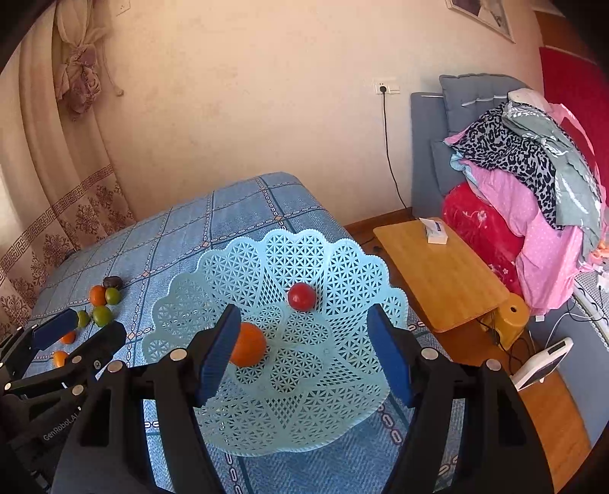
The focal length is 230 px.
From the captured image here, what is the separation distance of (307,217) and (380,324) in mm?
286

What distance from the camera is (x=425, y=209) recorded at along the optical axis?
1367 mm

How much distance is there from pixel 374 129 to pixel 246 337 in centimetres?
133.0

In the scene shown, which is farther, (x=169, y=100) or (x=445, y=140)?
(x=445, y=140)

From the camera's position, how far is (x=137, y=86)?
710 millimetres

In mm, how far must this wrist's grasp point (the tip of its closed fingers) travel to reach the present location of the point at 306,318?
99

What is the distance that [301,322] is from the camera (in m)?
0.218

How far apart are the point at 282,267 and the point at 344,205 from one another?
122.1cm

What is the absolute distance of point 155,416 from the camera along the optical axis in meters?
0.155

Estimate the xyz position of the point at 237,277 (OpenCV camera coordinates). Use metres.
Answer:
(-0.071, 0.031, 0.250)

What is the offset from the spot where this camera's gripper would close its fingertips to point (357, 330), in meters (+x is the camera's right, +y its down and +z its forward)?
(0.047, 0.034, 0.061)

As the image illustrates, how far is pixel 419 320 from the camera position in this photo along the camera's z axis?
0.202 meters

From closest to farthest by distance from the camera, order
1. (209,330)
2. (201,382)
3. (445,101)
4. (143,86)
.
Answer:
(201,382)
(209,330)
(143,86)
(445,101)

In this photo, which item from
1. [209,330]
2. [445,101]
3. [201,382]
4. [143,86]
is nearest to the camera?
[201,382]

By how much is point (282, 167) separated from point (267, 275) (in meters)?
1.037

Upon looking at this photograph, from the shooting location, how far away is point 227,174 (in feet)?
3.684

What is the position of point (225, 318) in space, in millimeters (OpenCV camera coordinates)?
(-35, 32, 100)

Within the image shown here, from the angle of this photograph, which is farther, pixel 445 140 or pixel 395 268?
pixel 445 140

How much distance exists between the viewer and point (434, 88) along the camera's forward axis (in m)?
1.052

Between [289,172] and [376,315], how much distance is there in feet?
3.908

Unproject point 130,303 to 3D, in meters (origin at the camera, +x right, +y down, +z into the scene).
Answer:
(-0.269, 0.085, 0.288)

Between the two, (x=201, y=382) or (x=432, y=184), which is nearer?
(x=201, y=382)

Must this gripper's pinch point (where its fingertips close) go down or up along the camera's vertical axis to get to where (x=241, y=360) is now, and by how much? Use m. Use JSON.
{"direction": "down", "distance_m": 0.052}

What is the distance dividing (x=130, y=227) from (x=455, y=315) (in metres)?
1.029

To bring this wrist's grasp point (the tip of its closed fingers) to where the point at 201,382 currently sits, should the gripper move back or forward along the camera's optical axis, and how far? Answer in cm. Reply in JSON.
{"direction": "back", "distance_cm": 6.5}

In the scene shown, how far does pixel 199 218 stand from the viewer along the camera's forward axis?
450mm

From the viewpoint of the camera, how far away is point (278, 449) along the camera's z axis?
93 millimetres
